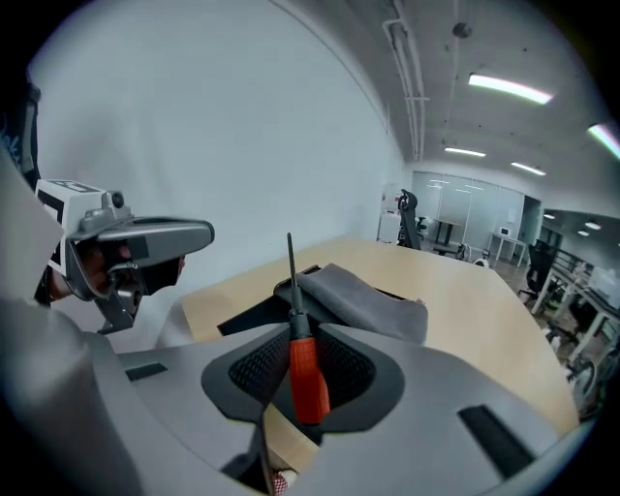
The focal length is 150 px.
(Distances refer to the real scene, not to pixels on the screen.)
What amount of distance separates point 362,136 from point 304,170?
0.931 metres

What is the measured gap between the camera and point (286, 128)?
519 millimetres

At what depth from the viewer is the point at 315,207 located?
2.624ft

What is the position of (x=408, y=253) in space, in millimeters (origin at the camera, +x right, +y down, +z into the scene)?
(548, 14, 715)

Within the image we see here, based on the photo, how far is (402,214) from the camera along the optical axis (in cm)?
96.4

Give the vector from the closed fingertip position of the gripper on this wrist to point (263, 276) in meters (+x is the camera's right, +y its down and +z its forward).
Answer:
(-0.149, 0.036, 0.380)

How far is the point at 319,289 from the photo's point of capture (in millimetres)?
256

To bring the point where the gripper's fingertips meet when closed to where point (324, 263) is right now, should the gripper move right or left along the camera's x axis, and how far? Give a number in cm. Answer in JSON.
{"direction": "right", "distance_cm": 7.0}

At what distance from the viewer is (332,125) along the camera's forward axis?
2.438 feet

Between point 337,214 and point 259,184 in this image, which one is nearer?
point 259,184

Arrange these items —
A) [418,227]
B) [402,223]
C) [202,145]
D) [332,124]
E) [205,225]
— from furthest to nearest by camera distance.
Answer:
[418,227], [402,223], [332,124], [202,145], [205,225]

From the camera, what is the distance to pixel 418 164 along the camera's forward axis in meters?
3.455

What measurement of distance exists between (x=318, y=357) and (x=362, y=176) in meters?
1.476

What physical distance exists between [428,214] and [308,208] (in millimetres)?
4911

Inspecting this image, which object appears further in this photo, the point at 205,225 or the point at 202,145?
the point at 202,145

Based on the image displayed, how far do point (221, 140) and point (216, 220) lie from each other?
10.12 inches

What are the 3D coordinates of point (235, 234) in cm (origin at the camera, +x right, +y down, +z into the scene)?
(-25.4, -5.6, 48.0)

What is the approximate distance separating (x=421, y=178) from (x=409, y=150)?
0.948 metres

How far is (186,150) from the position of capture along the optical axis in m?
0.291

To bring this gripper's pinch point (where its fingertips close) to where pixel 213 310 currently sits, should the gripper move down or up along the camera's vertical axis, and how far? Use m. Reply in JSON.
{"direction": "down", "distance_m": 0.093}

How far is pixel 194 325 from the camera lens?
25.1cm

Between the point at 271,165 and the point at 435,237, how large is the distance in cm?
531.6

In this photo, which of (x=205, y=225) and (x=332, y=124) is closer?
(x=205, y=225)

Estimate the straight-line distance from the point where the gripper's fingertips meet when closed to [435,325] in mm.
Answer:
347

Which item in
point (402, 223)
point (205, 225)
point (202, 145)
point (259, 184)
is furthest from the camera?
point (402, 223)

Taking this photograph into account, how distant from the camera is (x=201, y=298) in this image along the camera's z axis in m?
0.347

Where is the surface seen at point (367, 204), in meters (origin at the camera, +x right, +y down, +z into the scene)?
(0.642, -0.500, 1.489)
